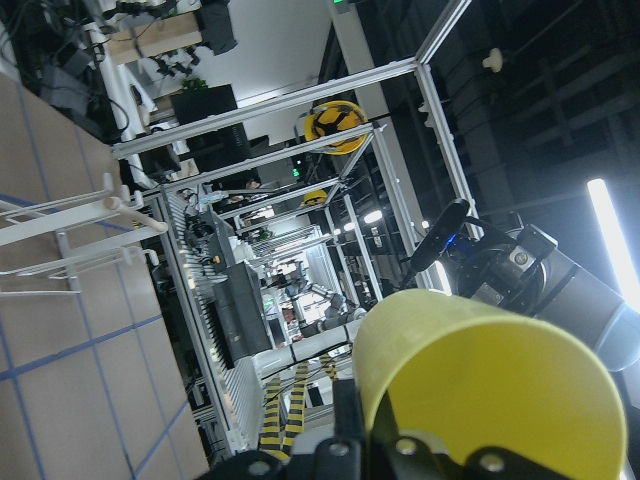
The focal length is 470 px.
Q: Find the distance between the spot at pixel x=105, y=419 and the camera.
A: Approx. 72.6 cm
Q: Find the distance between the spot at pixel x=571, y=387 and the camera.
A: Approx. 17.2 cm
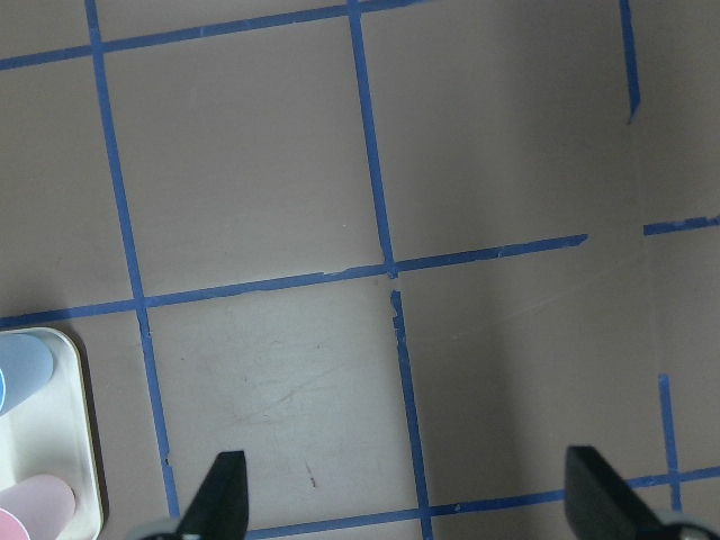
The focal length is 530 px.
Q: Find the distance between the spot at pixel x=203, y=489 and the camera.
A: Approx. 11.8 cm
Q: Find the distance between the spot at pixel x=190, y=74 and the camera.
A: Approx. 48.1 cm
